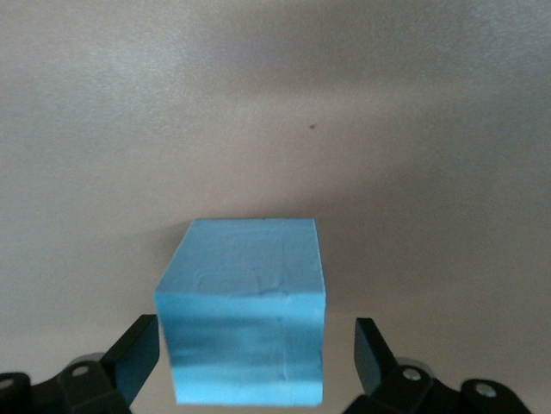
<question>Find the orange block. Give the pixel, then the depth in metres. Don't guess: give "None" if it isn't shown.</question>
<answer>None</answer>
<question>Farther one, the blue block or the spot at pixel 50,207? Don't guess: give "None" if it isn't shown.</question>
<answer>spot at pixel 50,207</answer>
